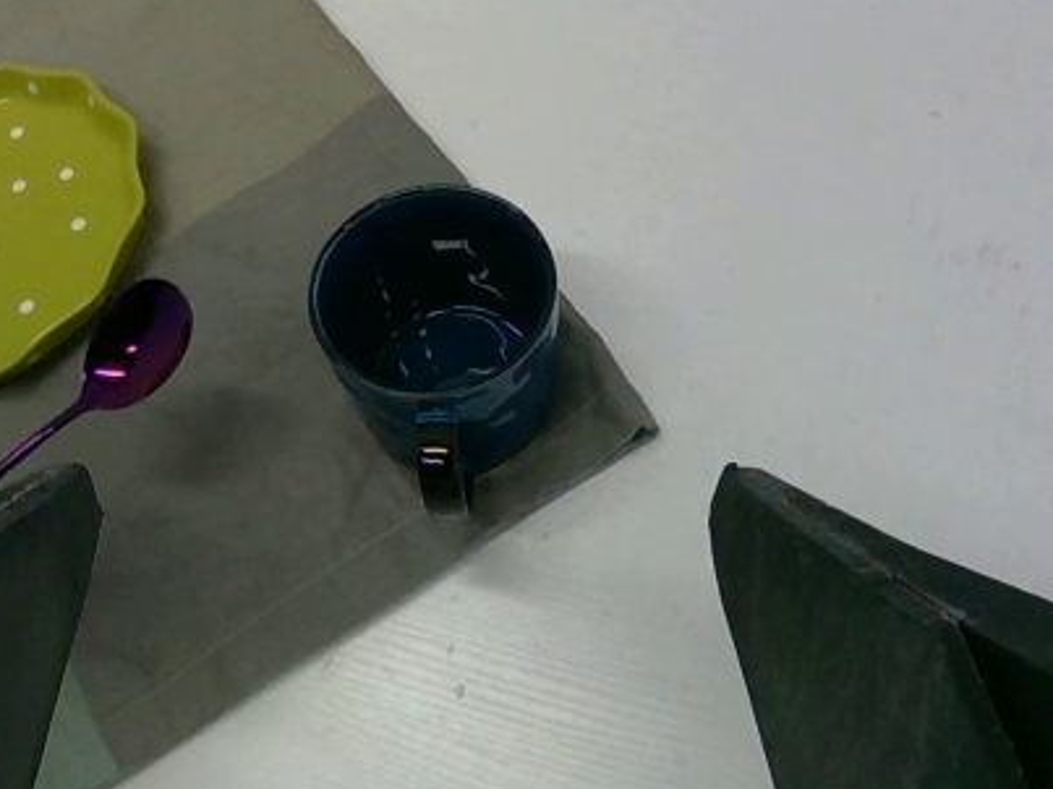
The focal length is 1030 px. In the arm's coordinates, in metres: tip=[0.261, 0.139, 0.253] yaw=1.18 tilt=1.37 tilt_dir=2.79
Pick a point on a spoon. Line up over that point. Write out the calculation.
Spoon: at (105, 372)
Spot straight below the gripper: (524, 740)
Error right in the picture ≈ -0.141 m
Error up in the picture ≈ 0.120 m
Picture right, in the arm's axes = (cos(yaw), sin(yaw)) = (cos(1.18), sin(1.18)) = (0.381, 0.925)
Picture up, in the arm's axes = (-sin(yaw), cos(yaw)) = (-0.925, 0.381)
Move = error right × picture right + error up × picture up = -0.141 × (0.381, 0.925) + 0.120 × (-0.925, 0.381) = (-0.165, -0.085) m
New position = tip + move = (0.261, 0.139) + (-0.165, -0.085) = (0.096, 0.054) m
Distance to move = √((-0.165)² + (-0.085)²) = 0.186 m
Lined up before moving (within 0.02 m)? 0.186 ≥ 0.02, so no
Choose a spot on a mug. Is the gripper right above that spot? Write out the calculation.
Mug: at (432, 333)
Spot straight below the gripper: (524, 740)
Error right in the picture ≈ -0.030 m
Error up in the picture ≈ 0.165 m
Picture right, in the arm's axes = (cos(yaw), sin(yaw)) = (cos(1.18), sin(1.18)) = (0.381, 0.925)
Picture up, in the arm's axes = (-sin(yaw), cos(yaw)) = (-0.925, 0.381)
Move = error right × picture right + error up × picture up = -0.030 × (0.381, 0.925) + 0.165 × (-0.925, 0.381) = (-0.164, 0.035) m
New position = tip + move = (0.261, 0.139) + (-0.164, 0.035) = (0.097, 0.174) m
Distance to move = √((-0.164)² + 0.035²) = 0.168 m
Lined up (within 0.02 m)? 0.168 ≥ 0.02, so no
